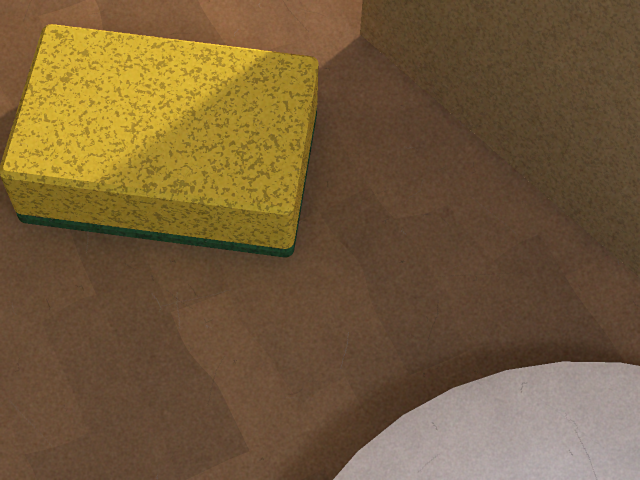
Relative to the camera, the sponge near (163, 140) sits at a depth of 17 inches.
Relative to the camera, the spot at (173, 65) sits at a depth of 17 inches.
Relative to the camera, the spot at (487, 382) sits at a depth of 16 inches.
